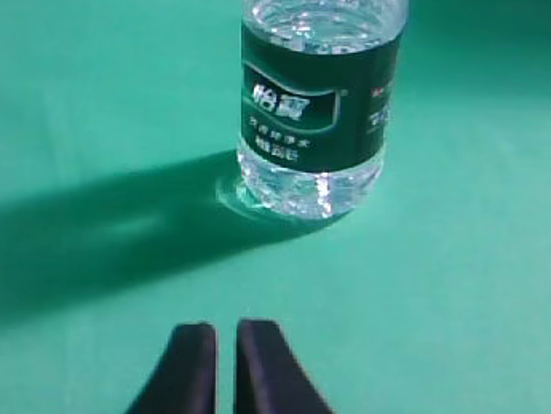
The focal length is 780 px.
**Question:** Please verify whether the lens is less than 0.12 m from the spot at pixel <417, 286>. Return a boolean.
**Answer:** False

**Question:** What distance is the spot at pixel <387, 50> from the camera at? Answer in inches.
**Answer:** 10.8 in

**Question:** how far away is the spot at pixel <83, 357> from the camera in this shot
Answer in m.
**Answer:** 0.275 m

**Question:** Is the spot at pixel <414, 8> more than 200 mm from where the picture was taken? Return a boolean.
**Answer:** True

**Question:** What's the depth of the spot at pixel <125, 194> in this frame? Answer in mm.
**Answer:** 340 mm

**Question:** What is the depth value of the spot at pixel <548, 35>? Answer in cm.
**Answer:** 45.3 cm

